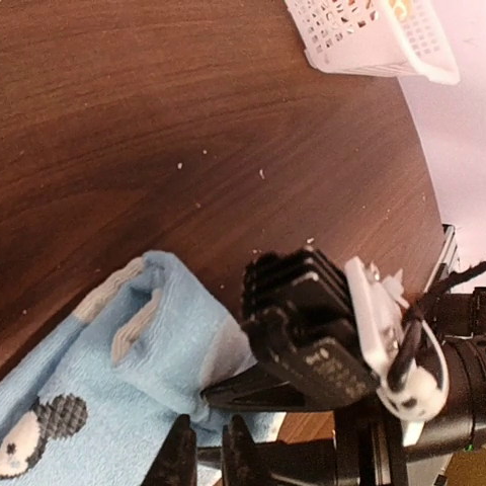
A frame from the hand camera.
How far forward along the tool axis does the blue towel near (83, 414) sit relative to the gripper's fingertips?

~2.9 centimetres

If the jaws kept going straight ahead, would they pass within 3 centimetres of the blue towel? Answer yes or no.

No

